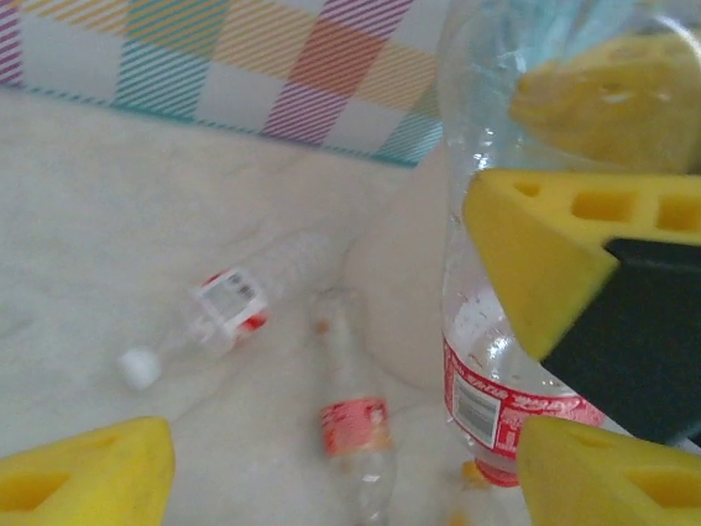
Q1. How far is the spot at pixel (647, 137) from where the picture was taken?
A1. 10 cm

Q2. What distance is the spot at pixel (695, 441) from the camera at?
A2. 11 cm

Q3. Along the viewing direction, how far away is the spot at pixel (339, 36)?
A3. 52 cm

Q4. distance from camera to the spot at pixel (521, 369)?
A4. 16 cm

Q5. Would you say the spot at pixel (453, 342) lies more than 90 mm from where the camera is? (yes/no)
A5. yes

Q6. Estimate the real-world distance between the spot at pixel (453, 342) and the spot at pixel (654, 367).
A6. 8 cm

